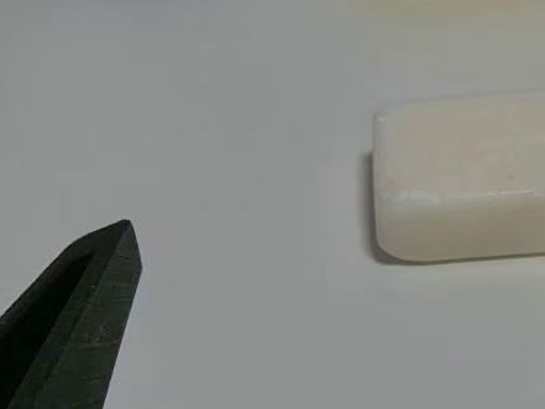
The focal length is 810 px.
- Locate the white soap bar and estimate the distance from the camera (meters).
- (508, 172), 0.26 m
